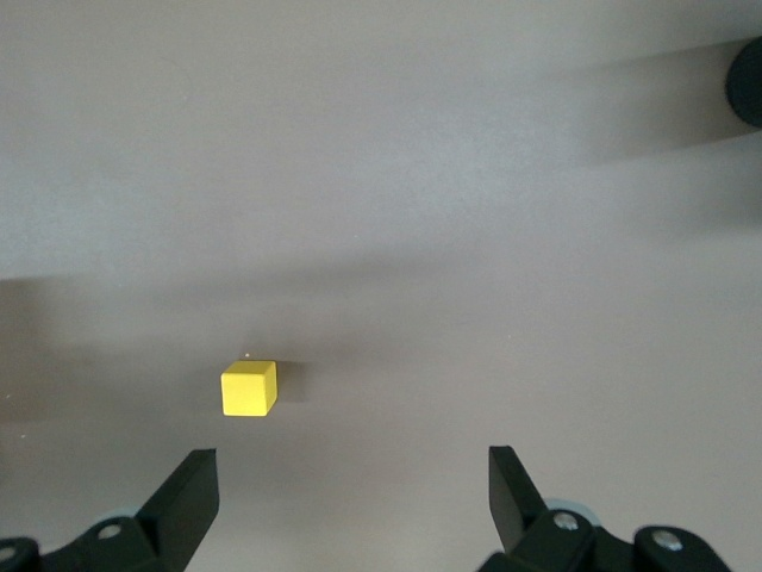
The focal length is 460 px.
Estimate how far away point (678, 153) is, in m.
0.495
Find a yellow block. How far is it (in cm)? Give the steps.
Pixel: (250, 386)
Edges: (249, 361), (249, 415)
Size in pixels = 415 − 361 = 54 px
Actual size ≈ 6.2 cm
Distance = focal length × actual size ÷ size in pixels = 460 × 6.2 ÷ 54 = 52.8 cm
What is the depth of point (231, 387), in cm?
50.3
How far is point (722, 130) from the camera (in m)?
0.489
